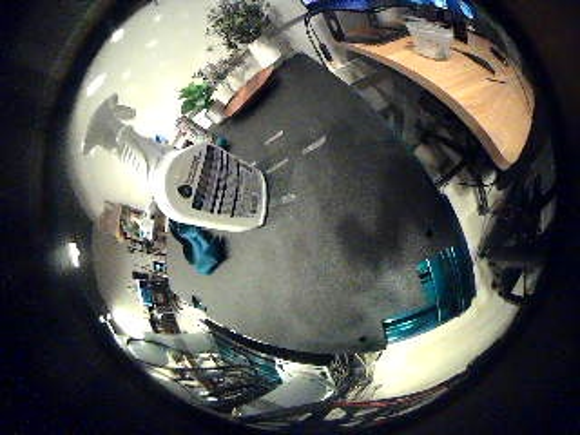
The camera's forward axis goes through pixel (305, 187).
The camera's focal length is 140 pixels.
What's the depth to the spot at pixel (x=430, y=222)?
102 millimetres
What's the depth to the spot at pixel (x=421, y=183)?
119 millimetres
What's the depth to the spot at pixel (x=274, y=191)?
214 millimetres
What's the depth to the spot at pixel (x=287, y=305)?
137 millimetres
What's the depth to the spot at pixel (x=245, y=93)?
456 millimetres
